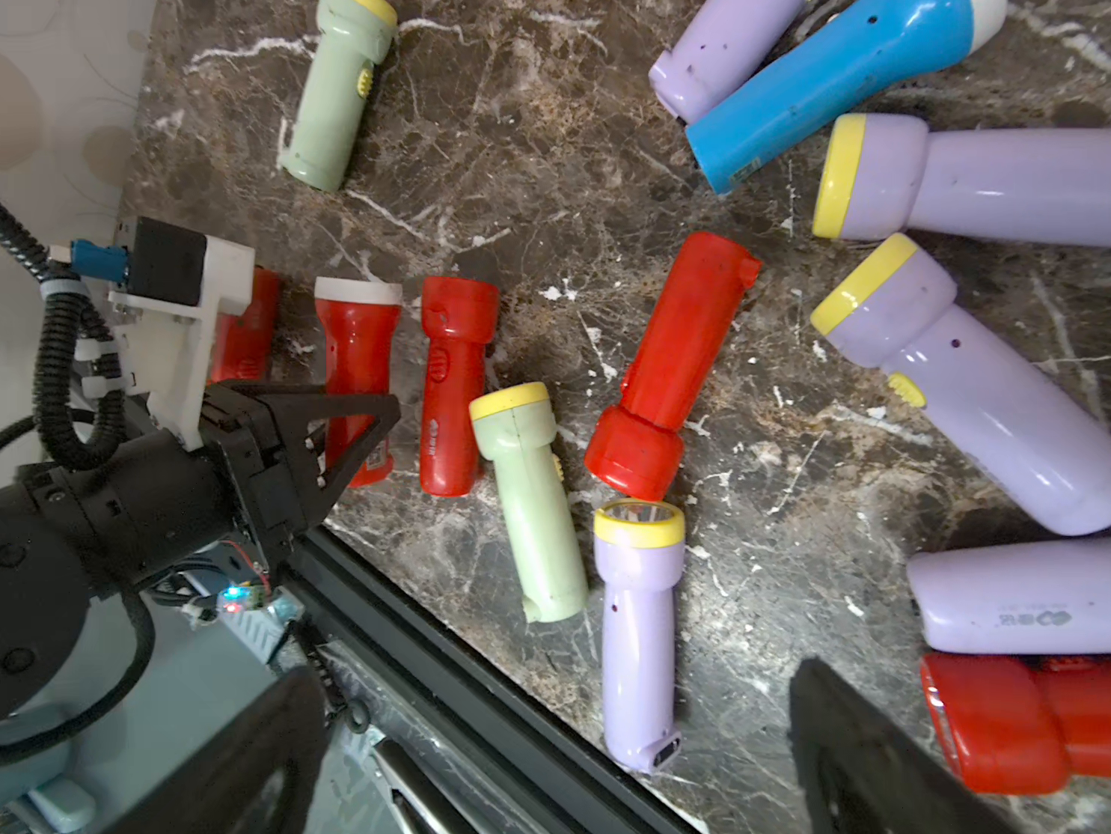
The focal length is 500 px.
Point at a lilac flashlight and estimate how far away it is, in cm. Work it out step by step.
Pixel: (635, 527)
Endpoints: (639, 500), (639, 771)
Apparent size = 771 − 500 = 271 px
Physical size ≈ 12.7 cm
Distance from the camera = focal length × physical size ÷ apparent size = 500 × 12.7 ÷ 271 = 23.4 cm
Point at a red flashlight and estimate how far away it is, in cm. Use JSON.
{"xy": [635, 449], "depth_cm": 23.8}
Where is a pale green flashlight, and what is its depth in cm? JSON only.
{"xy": [356, 16], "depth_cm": 31.6}
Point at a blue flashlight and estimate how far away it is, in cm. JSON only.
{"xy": [929, 12], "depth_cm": 18.6}
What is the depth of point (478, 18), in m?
0.320
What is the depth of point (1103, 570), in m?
0.174
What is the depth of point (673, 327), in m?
0.235
